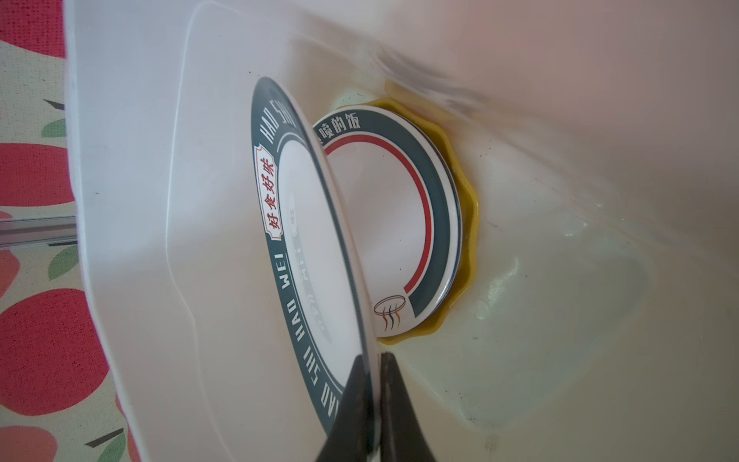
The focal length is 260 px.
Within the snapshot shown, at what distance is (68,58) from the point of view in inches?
5.50

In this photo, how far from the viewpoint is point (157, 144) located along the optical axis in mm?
186

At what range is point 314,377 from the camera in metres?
0.177

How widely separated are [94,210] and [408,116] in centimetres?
23.2

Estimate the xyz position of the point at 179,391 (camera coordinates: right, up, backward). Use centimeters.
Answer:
(-12.6, -10.4, -16.7)

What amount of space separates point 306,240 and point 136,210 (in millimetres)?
148

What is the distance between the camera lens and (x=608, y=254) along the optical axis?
0.158 metres

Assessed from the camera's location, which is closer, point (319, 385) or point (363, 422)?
point (363, 422)

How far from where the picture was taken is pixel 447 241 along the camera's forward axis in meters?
0.179

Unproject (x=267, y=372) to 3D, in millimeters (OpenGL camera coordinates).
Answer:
(-81, -107, -196)

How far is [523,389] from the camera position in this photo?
193 mm

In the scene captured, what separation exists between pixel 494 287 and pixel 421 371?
10.7 cm

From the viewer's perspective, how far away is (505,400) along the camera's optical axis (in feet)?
0.660

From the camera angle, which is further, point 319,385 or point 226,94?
point 226,94

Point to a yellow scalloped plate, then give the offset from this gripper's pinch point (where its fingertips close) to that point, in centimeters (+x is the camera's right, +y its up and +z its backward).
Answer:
(467, 223), offset (6.6, 4.9, -8.4)

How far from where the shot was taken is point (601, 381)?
0.547 ft

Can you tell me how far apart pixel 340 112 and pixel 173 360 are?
209 millimetres
